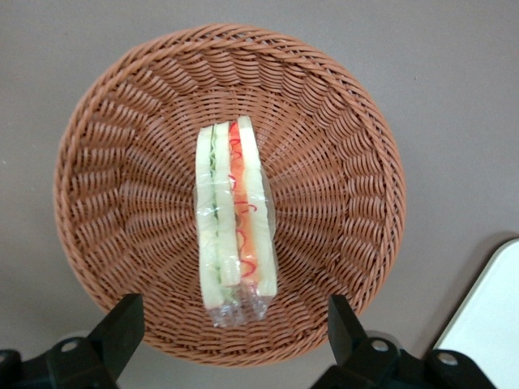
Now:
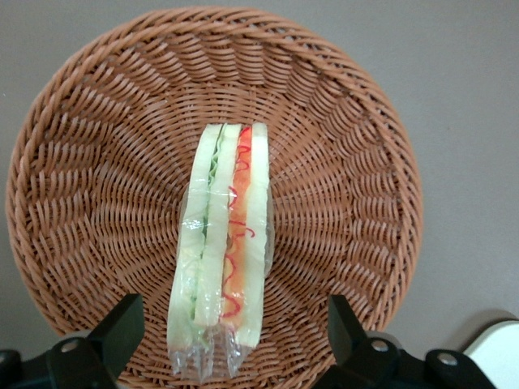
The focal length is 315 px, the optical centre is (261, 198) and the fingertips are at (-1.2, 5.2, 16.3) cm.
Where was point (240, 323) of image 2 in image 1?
[258, 279]
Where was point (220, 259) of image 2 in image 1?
[232, 233]
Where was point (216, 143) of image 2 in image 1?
[211, 142]
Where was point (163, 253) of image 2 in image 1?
[191, 245]
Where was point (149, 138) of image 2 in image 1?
[156, 152]
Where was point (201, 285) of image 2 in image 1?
[221, 255]
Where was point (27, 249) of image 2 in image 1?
[83, 264]
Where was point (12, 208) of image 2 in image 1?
[63, 234]
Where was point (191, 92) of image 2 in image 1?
[182, 105]
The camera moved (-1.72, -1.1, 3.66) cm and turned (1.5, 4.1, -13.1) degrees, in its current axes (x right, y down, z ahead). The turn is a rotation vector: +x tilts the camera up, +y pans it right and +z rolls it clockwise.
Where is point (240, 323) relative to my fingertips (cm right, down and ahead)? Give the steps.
In image 1: (258, 279)
Lens distortion: small
Without the rotation = (258, 279) rotated by (-1.5, -4.1, 13.1) degrees = (216, 283)
Shift in y = 283 - 323 = -40 px
Pixels from centre = 283 - 198 = 85 px
Depth = (focal length * move down - pixels from centre * move ahead) / shift = (315 * (-1.1) - 85 * 3.66) / (-40) = (-346.5 - 311.1) / (-40) = -657.6 / (-40) = 16.4 cm
Right of the camera = (x - centre x) * depth / focal length = (240 - 261) * 16.4 / 315 = -1.1 cm
Down from the camera = (y - centre y) * depth / focal length = (323 - 198) * 16.4 / 315 = 6.5 cm
From the fingertips = (right, down, depth) - fingertips = (-1.1, 6.5, 16.4) - (-1.2, 5.2, 16.3) = (0.1, 1.3, 0.1) cm
Between the fingers? maybe
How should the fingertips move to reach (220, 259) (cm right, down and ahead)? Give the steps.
In image 1: (232, 233)
Lens distortion: small
Without the rotation = (232, 233) rotated by (-1.5, -4.1, 13.1) degrees = (201, 232)
Shift in y = 232 - 259 = -27 px
Pixels from centre = 232 - 198 = 34 px
Depth = (focal length * move down - pixels from centre * move ahead) / shift = (315 * (-1.1) - 34 * 3.66) / (-27) = (-346.5 - 124.44) / (-27) = -470.94 / (-27) = 17.4 cm
Right of the camera = (x - centre x) * depth / focal length = (220 - 261) * 17.4 / 315 = -2.3 cm
Down from the camera = (y - centre y) * depth / focal length = (259 - 198) * 17.4 / 315 = 3.4 cm
From the fingertips = (right, down, depth) - fingertips = (-2.3, 3.4, 17.4) - (-1.2, 5.2, 16.3) = (-1.1, -1.8, 1.1) cm
Between the fingers? maybe
